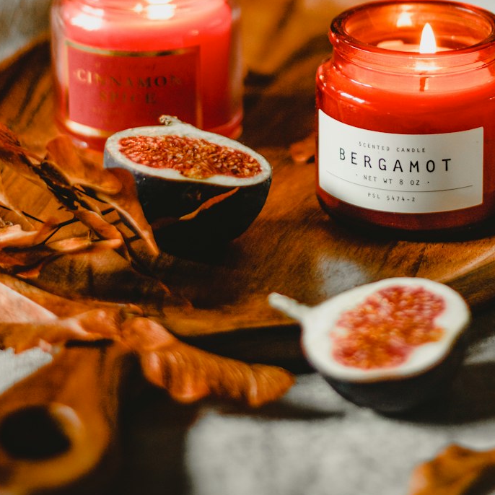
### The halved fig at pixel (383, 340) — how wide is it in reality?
1.8 in.

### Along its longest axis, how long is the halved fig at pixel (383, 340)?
2.8 in.

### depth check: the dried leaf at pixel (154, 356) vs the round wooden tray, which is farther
The round wooden tray.

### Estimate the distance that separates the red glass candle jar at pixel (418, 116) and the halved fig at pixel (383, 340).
4.1 in.

